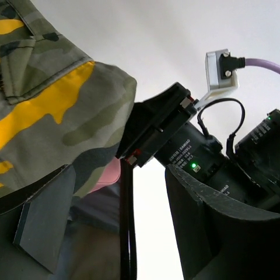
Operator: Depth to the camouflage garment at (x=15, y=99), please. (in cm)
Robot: 19 cm.
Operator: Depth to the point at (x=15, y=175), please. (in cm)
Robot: 17 cm.
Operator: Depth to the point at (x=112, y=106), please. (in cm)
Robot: 19 cm.
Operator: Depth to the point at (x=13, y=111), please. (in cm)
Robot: 19 cm.
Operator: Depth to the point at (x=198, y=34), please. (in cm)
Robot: 60 cm.
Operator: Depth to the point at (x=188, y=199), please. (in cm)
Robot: 10 cm.
